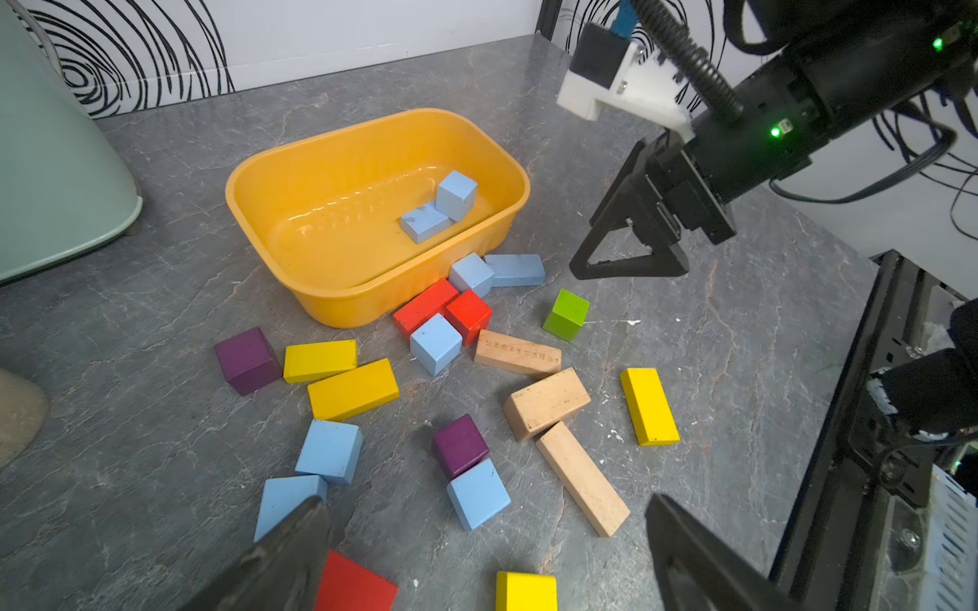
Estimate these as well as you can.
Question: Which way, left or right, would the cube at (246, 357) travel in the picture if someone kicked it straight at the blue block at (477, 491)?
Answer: right

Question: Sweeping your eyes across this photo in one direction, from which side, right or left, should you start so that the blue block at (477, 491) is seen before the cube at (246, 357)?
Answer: right

